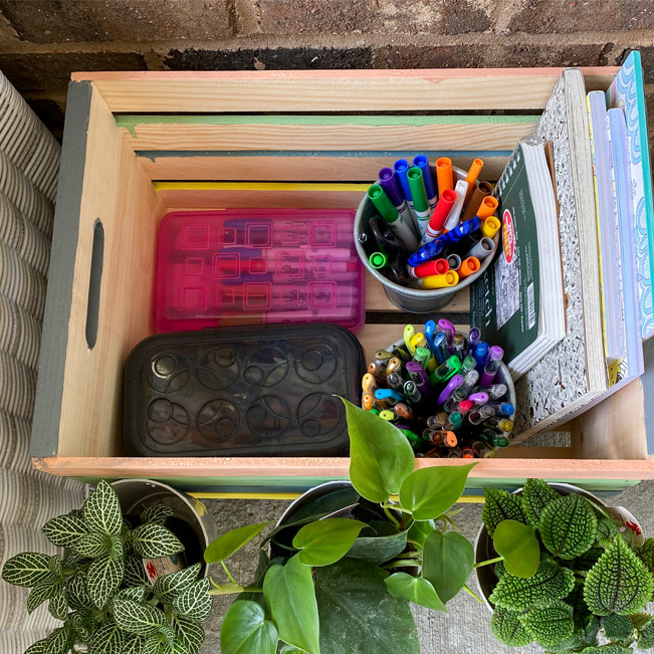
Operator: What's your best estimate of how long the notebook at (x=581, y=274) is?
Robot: 23.9 cm.
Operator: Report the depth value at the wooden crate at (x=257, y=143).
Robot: 64.8 cm.
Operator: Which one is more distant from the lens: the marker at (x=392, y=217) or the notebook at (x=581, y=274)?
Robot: The marker.
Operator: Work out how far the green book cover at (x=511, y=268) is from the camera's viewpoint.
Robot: 61.2 cm.
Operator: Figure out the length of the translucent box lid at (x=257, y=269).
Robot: 17.4 cm.
